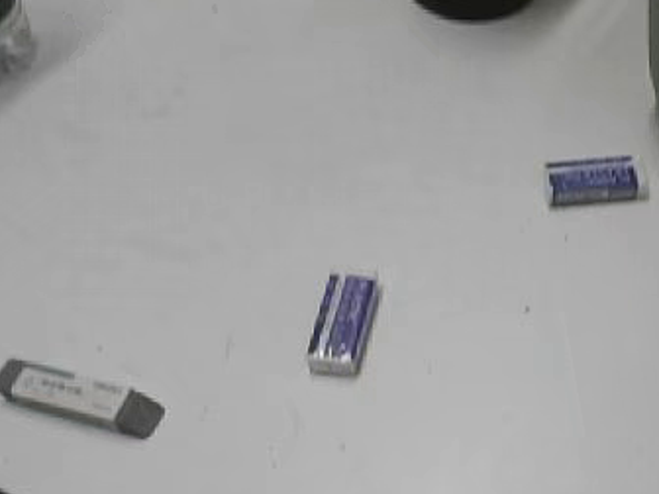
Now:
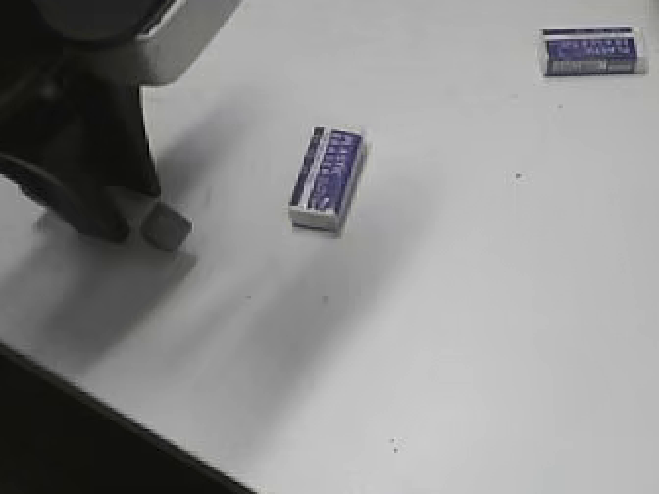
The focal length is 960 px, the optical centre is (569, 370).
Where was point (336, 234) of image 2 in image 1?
[353, 378]
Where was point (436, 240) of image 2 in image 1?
[450, 377]
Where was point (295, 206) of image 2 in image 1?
[312, 354]
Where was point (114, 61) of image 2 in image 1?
moved
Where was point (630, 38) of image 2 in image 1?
[631, 166]
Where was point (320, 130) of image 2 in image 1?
[335, 277]
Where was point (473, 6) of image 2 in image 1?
[478, 143]
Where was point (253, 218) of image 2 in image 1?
[272, 366]
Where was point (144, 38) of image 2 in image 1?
moved
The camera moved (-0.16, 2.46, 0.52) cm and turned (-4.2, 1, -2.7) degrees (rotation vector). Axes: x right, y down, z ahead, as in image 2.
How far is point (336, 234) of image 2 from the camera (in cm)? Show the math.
In image 1: (353, 378)
Lens distortion: small
Without the rotation = (353, 378) rotated by (4.2, -1, 2.7) degrees = (336, 297)
Disparity in y = 297 − 234 = 63 px
Pixels from centre = 297 − 370 = -73 px
Depth = (focal length × move down − pixels from centre × move ahead) ÷ disparity = (960 × 2.46 − (-73) × 0.52) ÷ 63 = (2361.6 − (-37.96)) ÷ 63 = 2399.56 ÷ 63 = 38.1 cm
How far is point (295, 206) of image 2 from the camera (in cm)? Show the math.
In image 1: (312, 354)
Lens distortion: small
Without the rotation = (312, 354) rotated by (4.2, -1, 2.7) degrees = (296, 271)
Disparity in y = 271 − 206 = 65 px
Pixels from centre = 271 − 370 = -99 px
Depth = (focal length × move down − pixels from centre × move ahead) ÷ disparity = (960 × 2.46 − (-99) × 0.52) ÷ 65 = (2361.6 − (-51.48)) ÷ 65 = 2413.08 ÷ 65 = 37.1 cm
